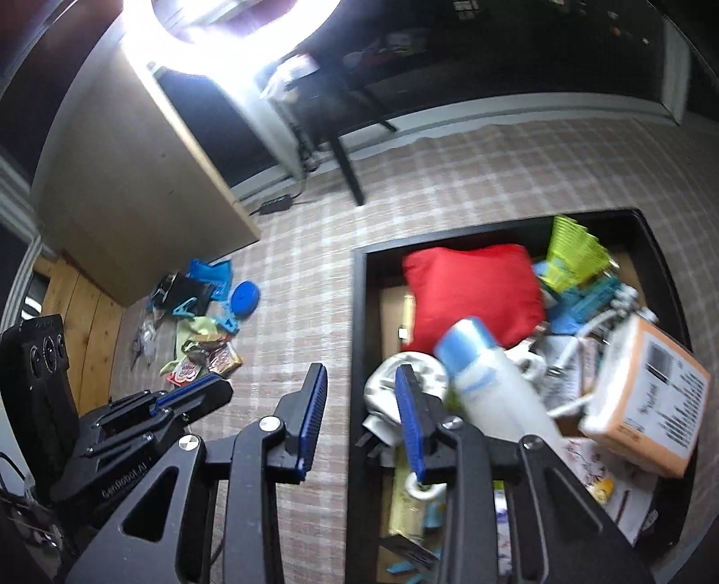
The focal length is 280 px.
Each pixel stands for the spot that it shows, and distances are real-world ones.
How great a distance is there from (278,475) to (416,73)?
1.583 feet

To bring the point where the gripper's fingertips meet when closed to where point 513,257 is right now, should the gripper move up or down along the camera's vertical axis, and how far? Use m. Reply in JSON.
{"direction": "up", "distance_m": 0.071}

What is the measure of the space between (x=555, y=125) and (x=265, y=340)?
540 millimetres

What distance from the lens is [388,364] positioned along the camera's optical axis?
7.43 inches

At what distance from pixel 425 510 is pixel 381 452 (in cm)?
6.3

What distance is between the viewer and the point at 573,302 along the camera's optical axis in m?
0.19

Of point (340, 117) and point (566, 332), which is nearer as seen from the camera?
point (566, 332)

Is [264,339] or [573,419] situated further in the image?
[264,339]

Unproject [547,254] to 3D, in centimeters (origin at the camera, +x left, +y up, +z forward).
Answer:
(-18.0, 4.1, 21.9)

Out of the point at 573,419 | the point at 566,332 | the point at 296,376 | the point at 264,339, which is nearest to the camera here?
the point at 573,419

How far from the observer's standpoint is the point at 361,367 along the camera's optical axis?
0.21 m

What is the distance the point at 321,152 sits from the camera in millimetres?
424

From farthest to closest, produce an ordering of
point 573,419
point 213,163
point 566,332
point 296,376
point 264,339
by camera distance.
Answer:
point 213,163
point 264,339
point 296,376
point 566,332
point 573,419

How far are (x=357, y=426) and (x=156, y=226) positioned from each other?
0.45 metres

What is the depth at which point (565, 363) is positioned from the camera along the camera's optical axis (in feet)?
0.54

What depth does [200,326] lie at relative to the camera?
372 mm

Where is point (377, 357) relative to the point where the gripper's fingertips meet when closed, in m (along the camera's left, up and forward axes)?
(-0.015, -0.018, 0.116)

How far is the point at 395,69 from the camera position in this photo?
1.026 feet

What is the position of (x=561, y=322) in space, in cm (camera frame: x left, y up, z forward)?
(-17.4, -2.1, 19.1)

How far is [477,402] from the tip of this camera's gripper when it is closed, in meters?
0.08

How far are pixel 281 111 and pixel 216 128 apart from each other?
0.438 feet

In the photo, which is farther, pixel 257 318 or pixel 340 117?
pixel 340 117

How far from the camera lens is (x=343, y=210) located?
0.36 meters

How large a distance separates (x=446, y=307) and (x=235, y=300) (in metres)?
0.28

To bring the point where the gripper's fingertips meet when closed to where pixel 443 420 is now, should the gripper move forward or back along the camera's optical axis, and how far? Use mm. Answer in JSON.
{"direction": "back", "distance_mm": 54}

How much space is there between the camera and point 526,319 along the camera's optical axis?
0.592 feet

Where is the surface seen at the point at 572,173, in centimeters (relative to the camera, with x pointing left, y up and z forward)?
(-27.7, 16.2, 25.3)
